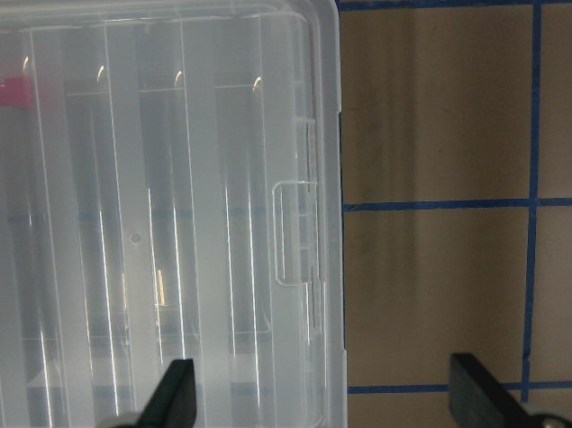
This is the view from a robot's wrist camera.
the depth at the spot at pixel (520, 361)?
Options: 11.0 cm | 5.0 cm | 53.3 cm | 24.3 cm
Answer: 53.3 cm
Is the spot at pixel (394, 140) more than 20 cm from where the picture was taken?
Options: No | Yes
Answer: Yes
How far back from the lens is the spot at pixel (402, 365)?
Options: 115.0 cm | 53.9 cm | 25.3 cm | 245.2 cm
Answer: 53.9 cm
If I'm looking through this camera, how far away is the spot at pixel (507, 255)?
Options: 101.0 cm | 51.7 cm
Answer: 51.7 cm
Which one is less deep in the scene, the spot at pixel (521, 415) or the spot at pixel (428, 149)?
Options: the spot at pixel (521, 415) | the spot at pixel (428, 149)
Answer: the spot at pixel (521, 415)
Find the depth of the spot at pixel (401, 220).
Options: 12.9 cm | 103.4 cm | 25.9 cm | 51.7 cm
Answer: 51.7 cm
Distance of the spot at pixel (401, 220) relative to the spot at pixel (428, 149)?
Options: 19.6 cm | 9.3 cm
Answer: 9.3 cm
